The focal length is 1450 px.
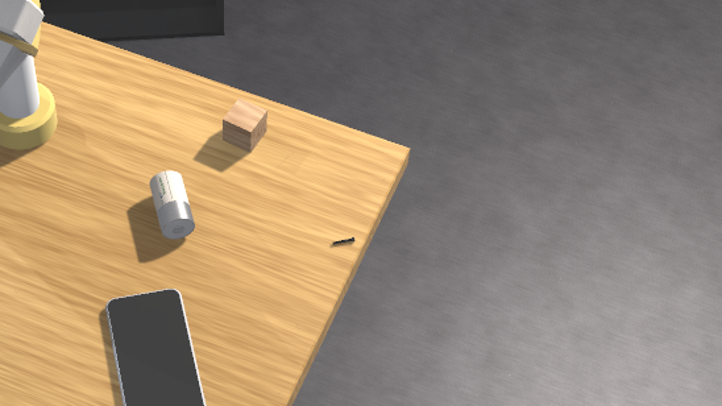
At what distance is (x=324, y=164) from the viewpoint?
1.495 meters

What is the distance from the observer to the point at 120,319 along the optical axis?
1.354 m

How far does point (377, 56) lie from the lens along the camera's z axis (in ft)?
8.702

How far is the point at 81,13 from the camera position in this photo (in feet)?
8.691

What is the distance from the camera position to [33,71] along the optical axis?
4.684 feet

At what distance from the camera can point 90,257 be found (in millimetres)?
1404

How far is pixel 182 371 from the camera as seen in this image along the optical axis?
4.351 ft

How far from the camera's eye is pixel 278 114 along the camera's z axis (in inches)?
60.27

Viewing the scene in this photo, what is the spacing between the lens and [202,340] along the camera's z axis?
135.7 cm
